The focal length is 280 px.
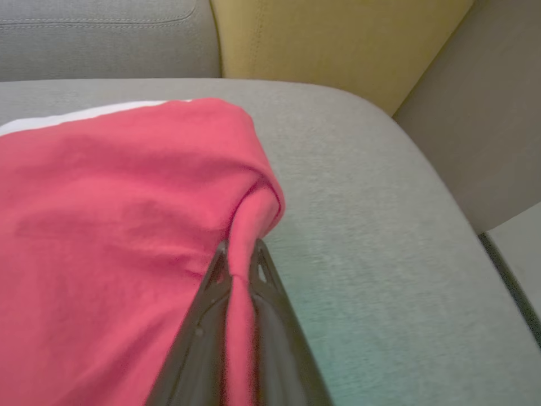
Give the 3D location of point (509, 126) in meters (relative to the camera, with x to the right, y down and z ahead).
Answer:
(0.306, -0.098, 0.391)

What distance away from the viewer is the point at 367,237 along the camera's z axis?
188 millimetres

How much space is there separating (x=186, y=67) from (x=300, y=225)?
0.340 m

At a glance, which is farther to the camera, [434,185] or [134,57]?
[134,57]

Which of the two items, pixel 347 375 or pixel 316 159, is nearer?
pixel 347 375

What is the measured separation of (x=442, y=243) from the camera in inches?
8.18

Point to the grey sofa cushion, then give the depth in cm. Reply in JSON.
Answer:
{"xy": [372, 225], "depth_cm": 19.6}

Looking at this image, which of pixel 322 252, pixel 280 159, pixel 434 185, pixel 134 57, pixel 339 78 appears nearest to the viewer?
pixel 322 252

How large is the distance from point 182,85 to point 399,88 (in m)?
0.347

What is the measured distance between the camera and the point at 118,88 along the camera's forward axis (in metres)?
0.231

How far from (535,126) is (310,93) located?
11.30 inches

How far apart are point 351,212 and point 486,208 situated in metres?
0.351

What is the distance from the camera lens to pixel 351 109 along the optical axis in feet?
0.962

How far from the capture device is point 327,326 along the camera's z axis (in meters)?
0.145

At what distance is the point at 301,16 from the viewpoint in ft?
1.115

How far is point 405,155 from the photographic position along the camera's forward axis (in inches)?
10.48

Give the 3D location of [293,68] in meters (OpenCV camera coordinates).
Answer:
(0.030, -0.179, 0.392)

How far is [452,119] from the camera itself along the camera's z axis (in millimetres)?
461

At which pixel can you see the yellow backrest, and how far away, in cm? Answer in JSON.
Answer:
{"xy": [328, 39], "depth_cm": 36.5}
